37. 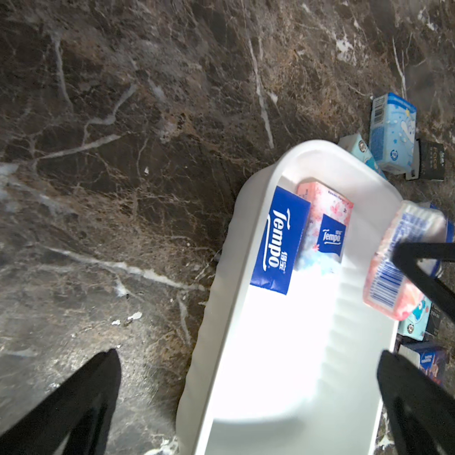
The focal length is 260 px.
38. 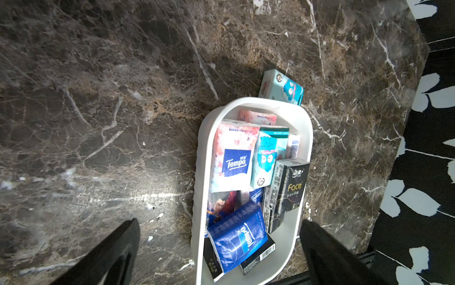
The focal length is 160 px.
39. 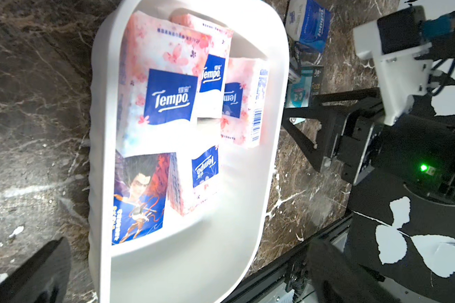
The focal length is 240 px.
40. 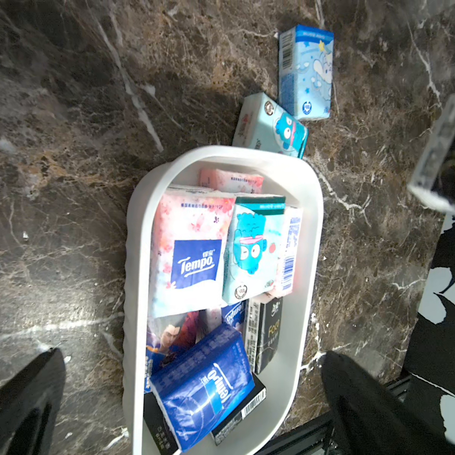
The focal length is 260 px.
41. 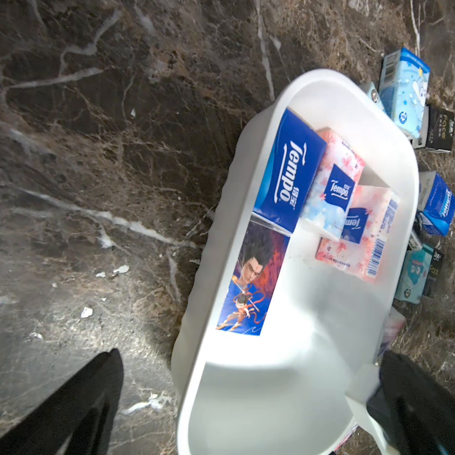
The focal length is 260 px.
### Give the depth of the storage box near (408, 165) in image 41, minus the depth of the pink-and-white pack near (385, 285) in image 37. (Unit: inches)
1.5

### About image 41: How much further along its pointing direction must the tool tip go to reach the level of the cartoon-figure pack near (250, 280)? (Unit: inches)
3.0

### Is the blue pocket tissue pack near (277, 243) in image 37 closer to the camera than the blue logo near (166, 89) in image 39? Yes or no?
no

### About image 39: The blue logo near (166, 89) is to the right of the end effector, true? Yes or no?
no

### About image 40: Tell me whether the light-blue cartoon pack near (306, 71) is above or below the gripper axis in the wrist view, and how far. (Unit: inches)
up: 3.8

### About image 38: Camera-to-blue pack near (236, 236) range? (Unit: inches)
7.7

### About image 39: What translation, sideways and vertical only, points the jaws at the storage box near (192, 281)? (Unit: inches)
left: 0.1 / down: 5.3

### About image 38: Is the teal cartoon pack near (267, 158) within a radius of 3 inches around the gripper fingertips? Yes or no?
no

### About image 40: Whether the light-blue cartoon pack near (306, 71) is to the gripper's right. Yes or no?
yes

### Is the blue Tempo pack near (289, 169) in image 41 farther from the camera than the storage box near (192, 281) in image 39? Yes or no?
no

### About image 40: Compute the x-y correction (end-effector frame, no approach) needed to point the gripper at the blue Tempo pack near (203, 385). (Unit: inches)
right: 0.1 / down: 3.6

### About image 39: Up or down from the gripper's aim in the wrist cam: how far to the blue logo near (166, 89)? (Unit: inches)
up: 1.6

